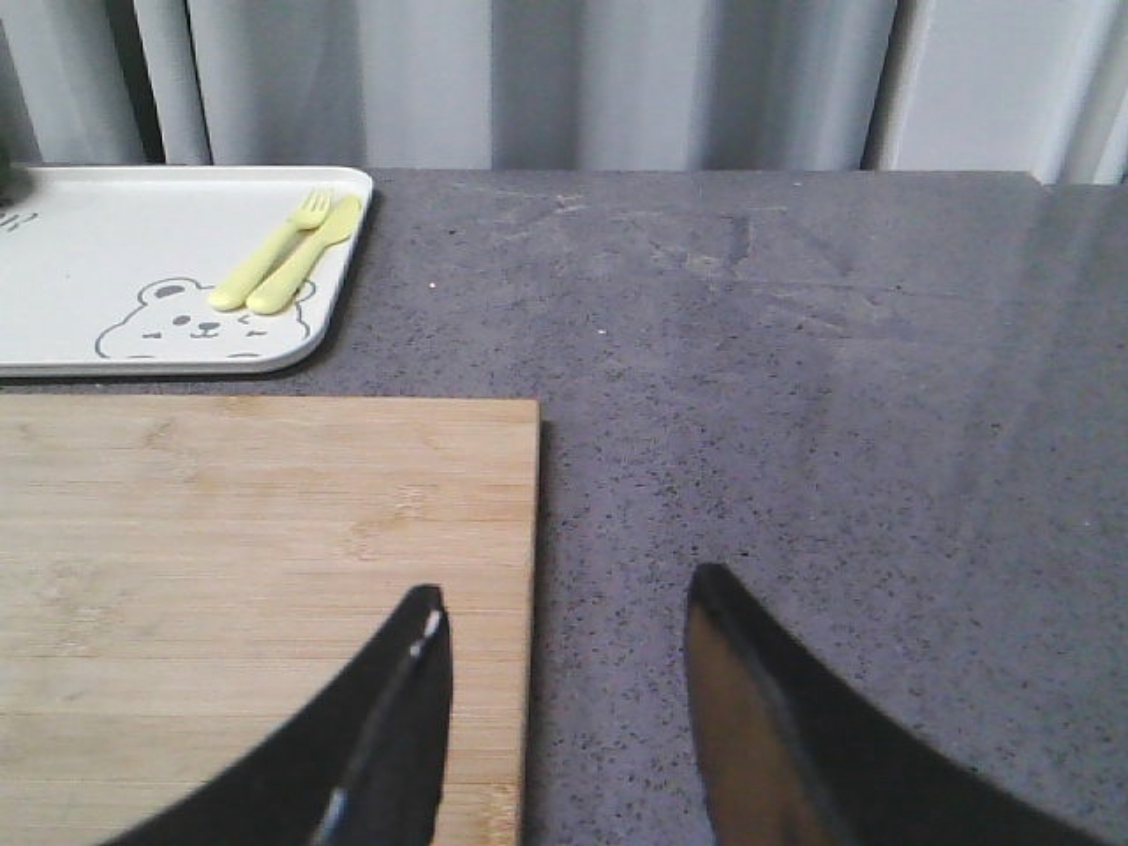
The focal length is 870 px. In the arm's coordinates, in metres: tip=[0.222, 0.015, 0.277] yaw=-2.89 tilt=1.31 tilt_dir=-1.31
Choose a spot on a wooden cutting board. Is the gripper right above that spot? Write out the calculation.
Wooden cutting board: pixel (205, 550)
Going straight down, the gripper lands: below the image
Gap right in the image ≈ -0.148 m
Gap up in the image ≈ 0.168 m
Image right, in the arm's axes = (cos(yaw), sin(yaw)) = (cos(-2.89), sin(-2.89)) = (-0.969, -0.249)
Image up, in the arm's axes = (-sin(yaw), cos(yaw)) = (0.249, -0.969)
Move = gap right × image right + gap up × image up = -0.148 × (-0.969, -0.249) + 0.168 × (0.249, -0.969) = (0.185, -0.126) m
Goal = tip + move = (0.222, 0.015) + (0.185, -0.126) = (0.407, -0.111) m
Distance to move = √(0.185² + (-0.126)²) = 0.224 m
Lined up (within 0.02 m)? 0.224 ≥ 0.02, so no
